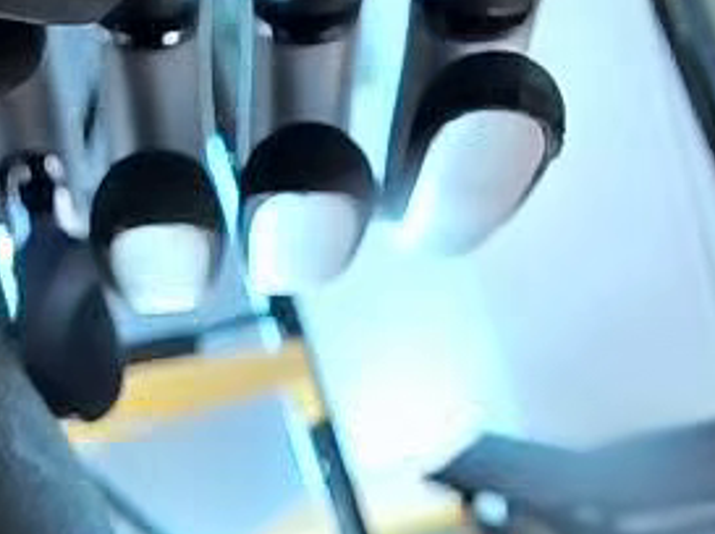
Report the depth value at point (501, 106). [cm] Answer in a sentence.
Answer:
Point (501, 106) appears at a camera distance of 10.1 centimeters.
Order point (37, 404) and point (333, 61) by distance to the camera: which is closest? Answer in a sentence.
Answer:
Point (37, 404) and point (333, 61) differ in depth, and the closer of them is point (37, 404).
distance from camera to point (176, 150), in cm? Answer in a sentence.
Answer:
In camera coordinates, point (176, 150) has a depth of 11.3 centimeters.
